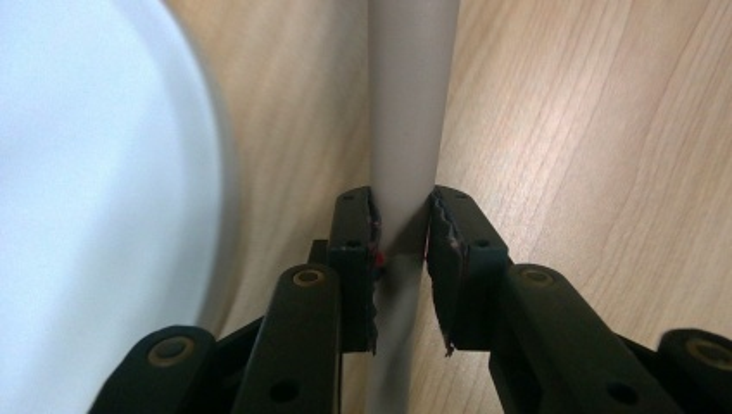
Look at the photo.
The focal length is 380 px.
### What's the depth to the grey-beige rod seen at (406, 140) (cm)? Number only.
8.2

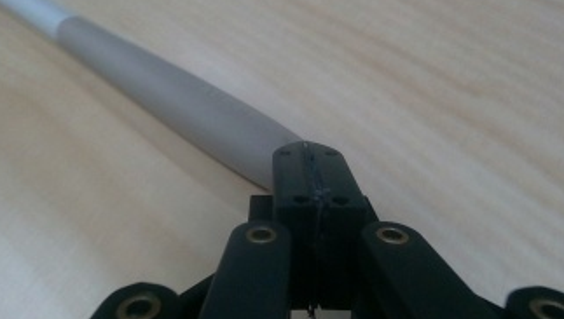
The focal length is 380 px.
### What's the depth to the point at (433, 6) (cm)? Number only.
17.9

